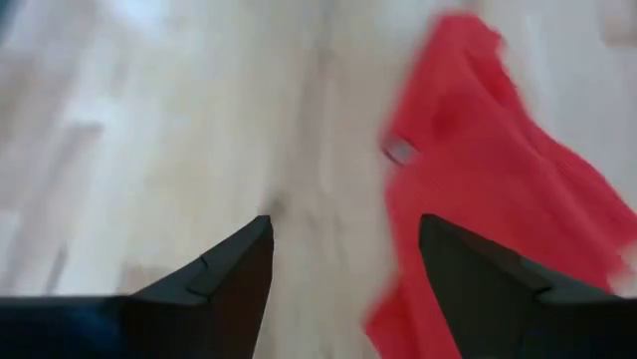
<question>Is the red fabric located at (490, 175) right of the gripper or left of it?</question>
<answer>right</answer>
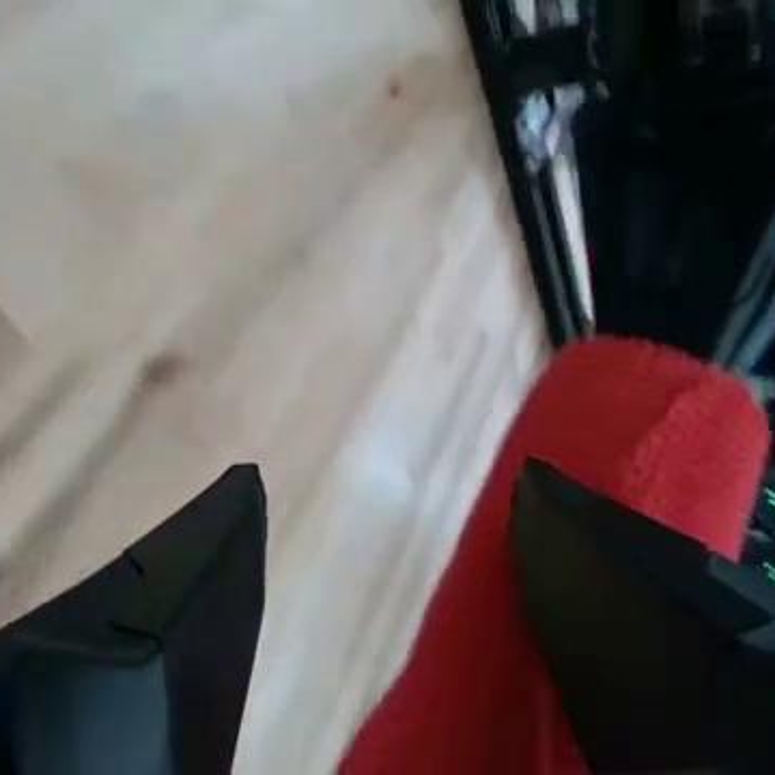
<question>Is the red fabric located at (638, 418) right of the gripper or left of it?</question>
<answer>right</answer>
